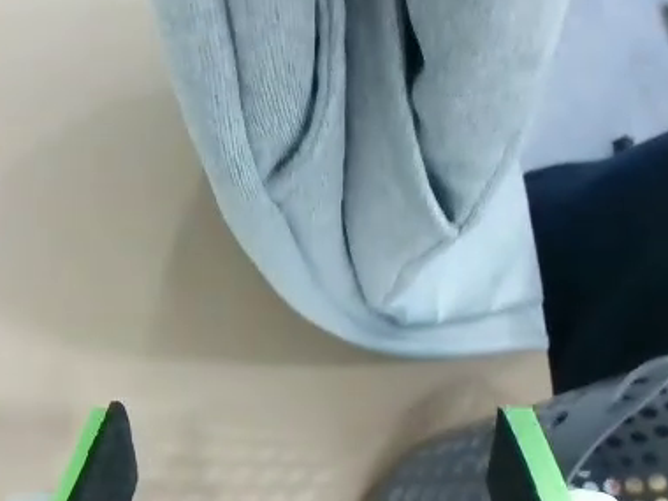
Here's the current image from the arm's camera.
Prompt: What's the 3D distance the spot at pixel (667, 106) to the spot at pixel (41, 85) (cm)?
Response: 284.1

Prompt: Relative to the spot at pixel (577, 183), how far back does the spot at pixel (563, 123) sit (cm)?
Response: 150.3

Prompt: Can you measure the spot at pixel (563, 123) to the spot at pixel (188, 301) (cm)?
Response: 198.0

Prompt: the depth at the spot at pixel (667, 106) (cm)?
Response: 259.0

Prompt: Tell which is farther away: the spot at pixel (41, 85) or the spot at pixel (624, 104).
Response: spot at pixel (624, 104)

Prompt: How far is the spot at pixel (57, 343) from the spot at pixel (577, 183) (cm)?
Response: 49.9

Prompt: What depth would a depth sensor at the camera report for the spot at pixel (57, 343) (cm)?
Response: 36.6

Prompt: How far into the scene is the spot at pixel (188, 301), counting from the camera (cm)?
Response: 41.6

